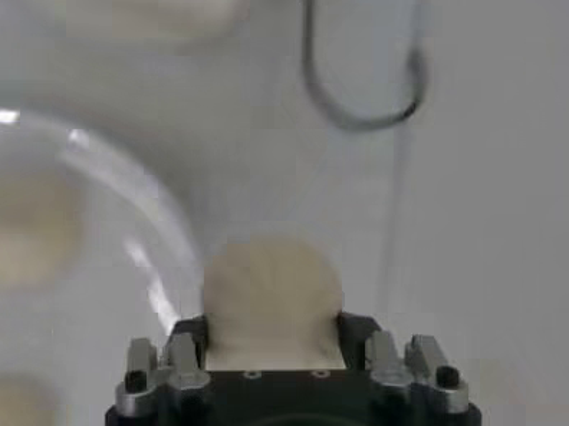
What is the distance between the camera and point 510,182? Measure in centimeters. ~51.1 cm.
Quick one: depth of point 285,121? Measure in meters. ~0.447 m.
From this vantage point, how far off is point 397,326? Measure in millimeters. ~489 mm.
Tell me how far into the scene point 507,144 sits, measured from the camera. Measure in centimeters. ~51.7 cm.
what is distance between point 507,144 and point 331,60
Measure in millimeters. ~211 mm.
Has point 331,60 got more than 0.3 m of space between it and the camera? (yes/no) Yes.
